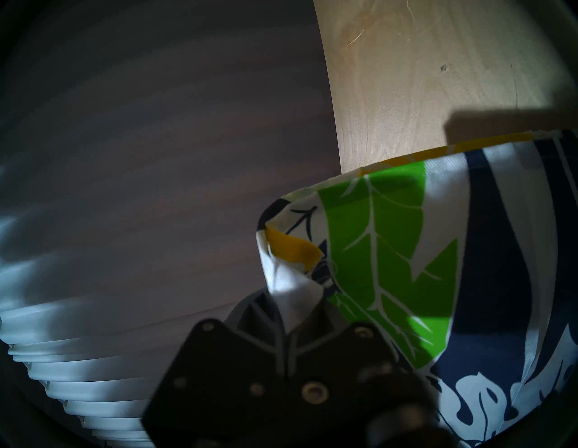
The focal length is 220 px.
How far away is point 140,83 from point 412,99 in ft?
2.671

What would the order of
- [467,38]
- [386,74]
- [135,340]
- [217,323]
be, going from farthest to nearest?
1. [135,340]
2. [386,74]
3. [467,38]
4. [217,323]

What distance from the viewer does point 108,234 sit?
2.516 ft

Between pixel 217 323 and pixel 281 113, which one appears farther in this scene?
pixel 281 113

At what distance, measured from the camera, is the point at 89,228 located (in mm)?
740

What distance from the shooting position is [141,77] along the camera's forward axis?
0.614 metres

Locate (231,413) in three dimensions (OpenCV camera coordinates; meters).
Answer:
(-0.012, 0.044, 0.044)

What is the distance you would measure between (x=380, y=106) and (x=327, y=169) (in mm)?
679

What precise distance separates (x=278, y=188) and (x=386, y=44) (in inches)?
27.47

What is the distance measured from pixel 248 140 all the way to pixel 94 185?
58.4cm

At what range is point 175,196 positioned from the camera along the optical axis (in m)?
0.780

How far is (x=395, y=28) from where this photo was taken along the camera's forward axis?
15.3cm

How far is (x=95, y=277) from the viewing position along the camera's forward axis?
809mm

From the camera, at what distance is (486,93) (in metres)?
0.107

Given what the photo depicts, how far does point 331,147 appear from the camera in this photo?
85.4 centimetres

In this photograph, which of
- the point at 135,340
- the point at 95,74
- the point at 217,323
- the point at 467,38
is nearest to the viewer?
the point at 217,323

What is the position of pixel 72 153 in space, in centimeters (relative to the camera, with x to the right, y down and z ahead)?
(-75.6, -24.1, 63.9)

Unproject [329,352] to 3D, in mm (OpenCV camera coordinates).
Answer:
(13, 40, 63)

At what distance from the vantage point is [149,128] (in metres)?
0.681

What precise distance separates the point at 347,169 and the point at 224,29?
0.691 meters

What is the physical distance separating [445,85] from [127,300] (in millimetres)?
1179

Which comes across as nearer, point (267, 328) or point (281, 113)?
point (267, 328)
